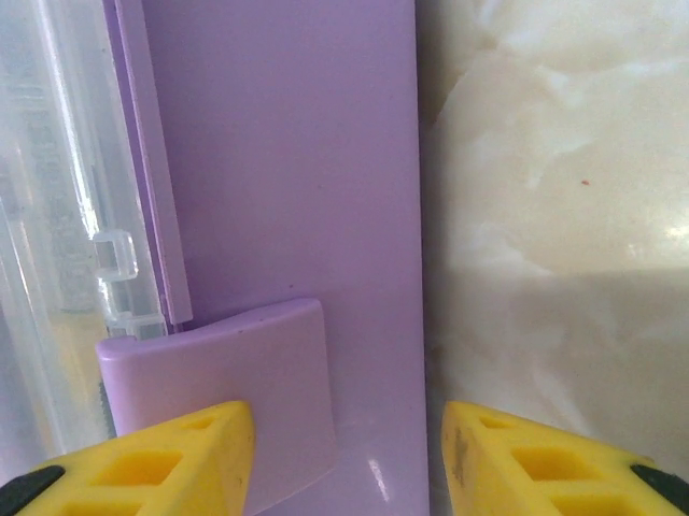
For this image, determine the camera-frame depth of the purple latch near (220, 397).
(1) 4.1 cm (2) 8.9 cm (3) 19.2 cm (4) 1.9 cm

2

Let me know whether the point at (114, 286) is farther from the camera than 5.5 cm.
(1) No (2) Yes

2

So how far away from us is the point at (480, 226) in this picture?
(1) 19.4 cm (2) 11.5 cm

2

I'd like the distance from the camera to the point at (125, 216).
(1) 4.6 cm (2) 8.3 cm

2

